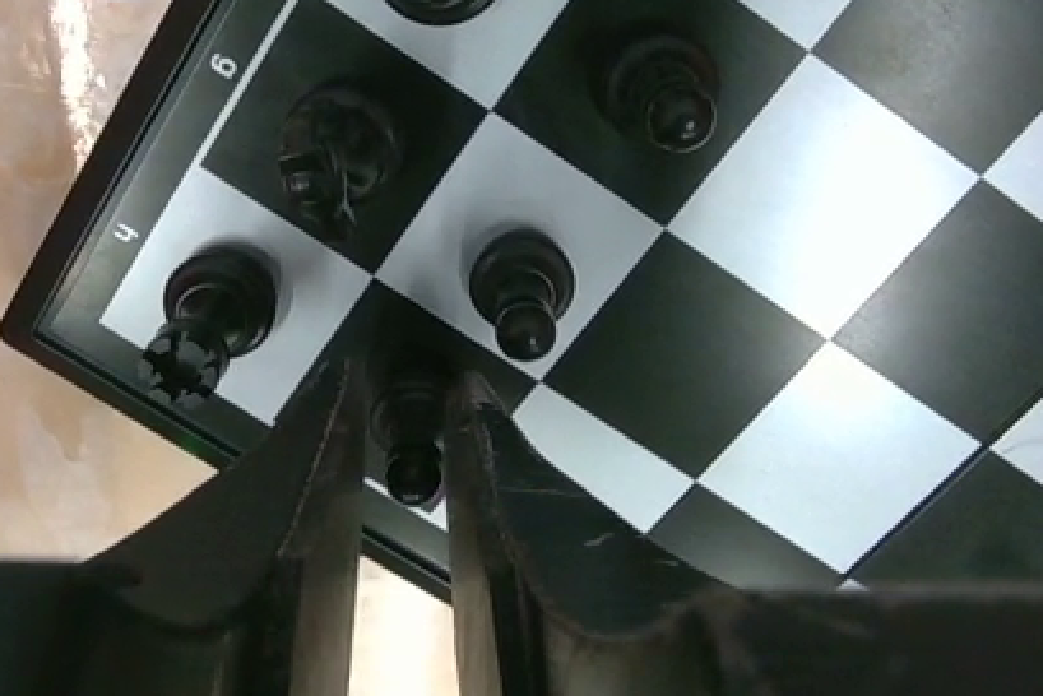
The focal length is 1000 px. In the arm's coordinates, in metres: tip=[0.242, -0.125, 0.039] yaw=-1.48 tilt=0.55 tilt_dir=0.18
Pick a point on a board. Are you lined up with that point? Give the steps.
Board: pixel (847, 325)
Where the gripper would land: (403, 369)
Error right in the picture: about 0.068 m
Error up in the picture: about 0.010 m
Picture right, in the arm's axes = (cos(yaw), sin(yaw)) = (cos(-1.48), sin(-1.48)) = (0.091, -0.996)
Picture up, in the arm's axes = (-sin(yaw), cos(yaw)) = (0.996, 0.091)
Move = error right * picture right + error up * picture up = 0.068 * (0.091, -0.996) + 0.010 * (0.996, 0.091) = (0.016, -0.067) m
Goal = tip + move = (0.242, -0.125) + (0.016, -0.067) = (0.258, -0.192) m
Distance to move = sqrt(0.016^2 + (-0.067)^2) = 0.069 m
Lined up (within 0.02 m)? 0.069 >= 0.02, so no
